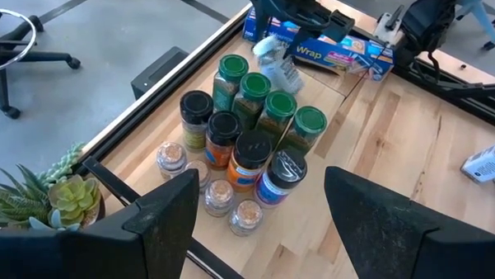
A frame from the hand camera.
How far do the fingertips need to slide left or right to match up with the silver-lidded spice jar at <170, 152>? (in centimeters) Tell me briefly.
Approximately 9.8 cm left.
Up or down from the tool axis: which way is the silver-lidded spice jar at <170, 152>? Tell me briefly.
Shift down.
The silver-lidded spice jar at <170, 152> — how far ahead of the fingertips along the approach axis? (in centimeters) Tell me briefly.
Around 23.0 cm to go.
